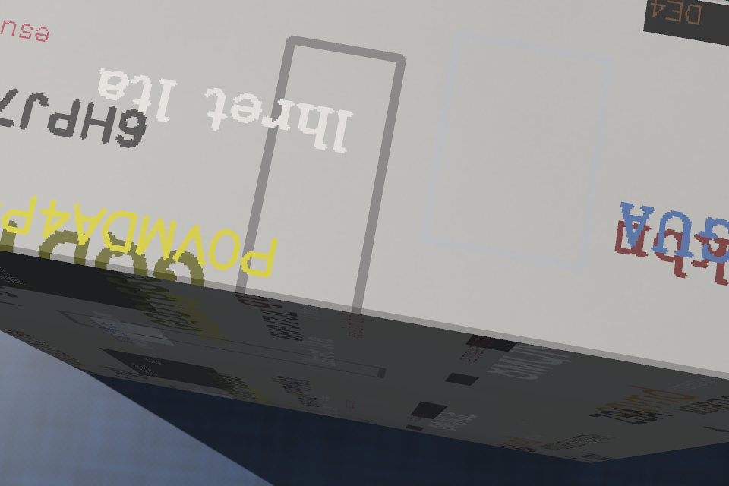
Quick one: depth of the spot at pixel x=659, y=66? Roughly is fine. About 17 centimetres.
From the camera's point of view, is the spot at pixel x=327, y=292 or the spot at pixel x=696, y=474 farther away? The farther one is the spot at pixel x=696, y=474.
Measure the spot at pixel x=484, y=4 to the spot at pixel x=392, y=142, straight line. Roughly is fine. approx 3 centimetres
